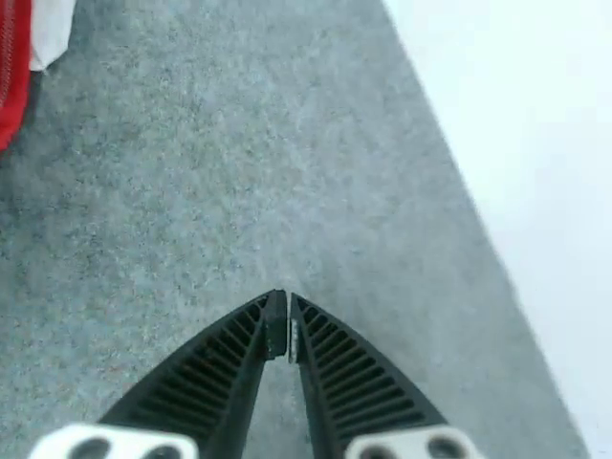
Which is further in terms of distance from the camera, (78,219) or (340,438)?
(78,219)

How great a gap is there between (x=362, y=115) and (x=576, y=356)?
12.79 inches

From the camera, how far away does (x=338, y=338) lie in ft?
0.367

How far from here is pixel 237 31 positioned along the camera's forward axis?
33.3cm

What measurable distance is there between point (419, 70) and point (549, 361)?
33.6 centimetres

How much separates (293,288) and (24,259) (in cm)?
17.6

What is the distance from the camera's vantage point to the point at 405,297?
1.262ft

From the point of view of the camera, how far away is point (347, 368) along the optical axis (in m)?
0.098

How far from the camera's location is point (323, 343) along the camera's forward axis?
0.108m

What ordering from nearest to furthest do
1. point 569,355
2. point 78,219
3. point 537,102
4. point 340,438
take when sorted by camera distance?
point 340,438 → point 78,219 → point 537,102 → point 569,355

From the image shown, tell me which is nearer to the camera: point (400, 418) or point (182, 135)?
point (400, 418)

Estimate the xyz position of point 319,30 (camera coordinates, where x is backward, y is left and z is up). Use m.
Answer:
(-0.370, -0.004, 0.171)

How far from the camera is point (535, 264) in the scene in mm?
423

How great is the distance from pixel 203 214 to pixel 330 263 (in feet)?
0.359

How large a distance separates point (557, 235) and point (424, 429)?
37.7cm

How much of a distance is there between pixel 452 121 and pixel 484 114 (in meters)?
0.033

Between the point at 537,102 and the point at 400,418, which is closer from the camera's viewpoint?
the point at 400,418

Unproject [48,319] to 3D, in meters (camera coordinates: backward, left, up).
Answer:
(-0.259, 0.160, -0.054)

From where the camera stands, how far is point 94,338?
26.9cm

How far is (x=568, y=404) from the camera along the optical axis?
0.472 meters

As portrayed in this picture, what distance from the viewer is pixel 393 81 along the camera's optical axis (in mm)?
403

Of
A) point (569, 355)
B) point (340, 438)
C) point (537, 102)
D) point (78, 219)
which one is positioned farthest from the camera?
point (569, 355)

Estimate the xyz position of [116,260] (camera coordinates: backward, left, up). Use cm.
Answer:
(-27.8, 12.8, -2.0)
